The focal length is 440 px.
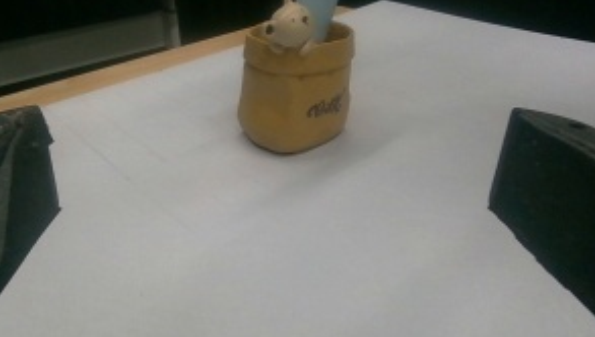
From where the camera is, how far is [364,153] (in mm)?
321

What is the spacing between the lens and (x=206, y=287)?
0.692 feet

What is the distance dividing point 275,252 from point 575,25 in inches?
24.68

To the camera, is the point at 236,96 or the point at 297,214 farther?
the point at 236,96

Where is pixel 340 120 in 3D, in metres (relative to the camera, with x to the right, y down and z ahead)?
(0.030, -0.035, 0.327)

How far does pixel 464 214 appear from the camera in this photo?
269mm

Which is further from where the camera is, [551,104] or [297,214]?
[551,104]

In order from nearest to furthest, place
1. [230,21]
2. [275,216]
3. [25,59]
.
[275,216] < [25,59] < [230,21]

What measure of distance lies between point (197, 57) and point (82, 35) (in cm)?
133.6

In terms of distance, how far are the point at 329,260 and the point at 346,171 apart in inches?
3.30

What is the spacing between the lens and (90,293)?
20.3 cm

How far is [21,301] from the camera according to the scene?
196mm

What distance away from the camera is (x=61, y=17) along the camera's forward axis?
5.236 ft

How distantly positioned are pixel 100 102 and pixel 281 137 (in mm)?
185

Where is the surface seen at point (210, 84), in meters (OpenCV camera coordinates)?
(-0.085, -0.082, 0.418)

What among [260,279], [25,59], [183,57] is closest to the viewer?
[260,279]

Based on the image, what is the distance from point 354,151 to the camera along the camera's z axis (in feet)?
1.057

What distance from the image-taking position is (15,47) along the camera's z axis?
4.683 ft

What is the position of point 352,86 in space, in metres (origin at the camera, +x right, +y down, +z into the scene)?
(0.051, -0.078, 0.423)

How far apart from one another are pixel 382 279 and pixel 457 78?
28.7 cm

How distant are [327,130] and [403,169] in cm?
5.8

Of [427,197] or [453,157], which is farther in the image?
[453,157]

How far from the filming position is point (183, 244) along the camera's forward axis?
234mm
